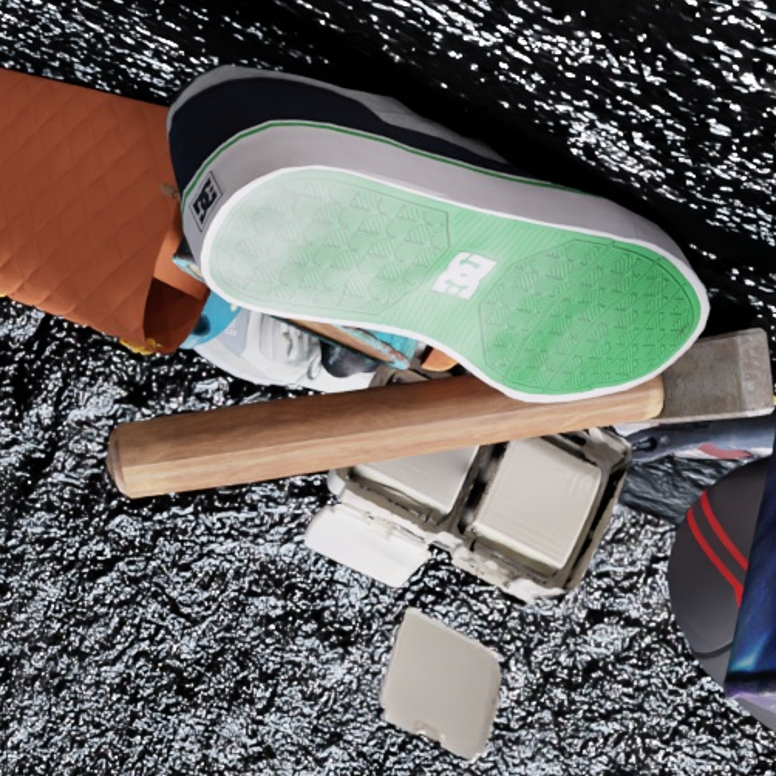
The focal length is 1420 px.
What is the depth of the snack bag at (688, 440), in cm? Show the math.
Endpoints: (630, 446), (770, 435)
Real span ≈ 9.1 cm
Span in the image = sqrt((770 - 630)^2 + (446 - 435)^2) = 140 px
Distance from the camera = focal length * real span / span in the image = 1420 * 9.1 / 140 = 92.3 cm
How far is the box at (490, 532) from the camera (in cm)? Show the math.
Endpoints: (466, 447), (466, 760)
Real span ≈ 16.9 cm
Span in the image = 760 - 447 = 313 px
Distance from the camera = focal length * real span / span in the image = 1420 * 16.9 / 313 = 76.7 cm
